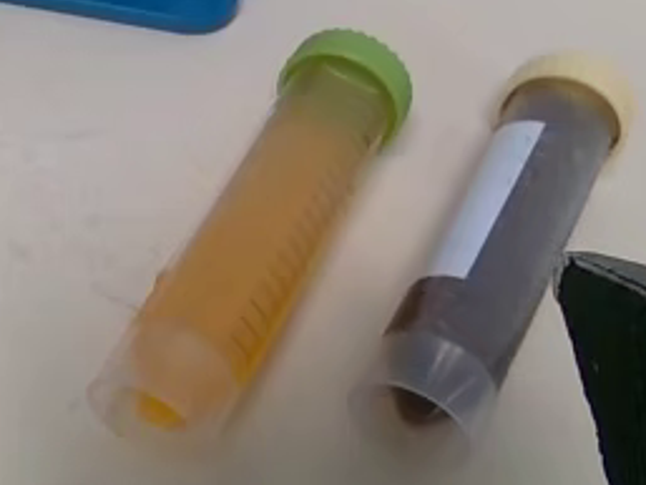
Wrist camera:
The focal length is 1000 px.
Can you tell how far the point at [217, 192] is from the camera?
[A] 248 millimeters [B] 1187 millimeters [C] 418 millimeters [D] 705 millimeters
[A]
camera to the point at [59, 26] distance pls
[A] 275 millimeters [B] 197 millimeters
[A]
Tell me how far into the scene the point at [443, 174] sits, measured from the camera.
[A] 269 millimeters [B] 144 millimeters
[A]
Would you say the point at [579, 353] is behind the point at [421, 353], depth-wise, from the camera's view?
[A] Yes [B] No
[B]
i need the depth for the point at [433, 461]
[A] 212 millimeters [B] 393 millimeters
[A]
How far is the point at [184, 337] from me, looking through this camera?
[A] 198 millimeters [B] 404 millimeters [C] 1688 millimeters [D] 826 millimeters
[A]
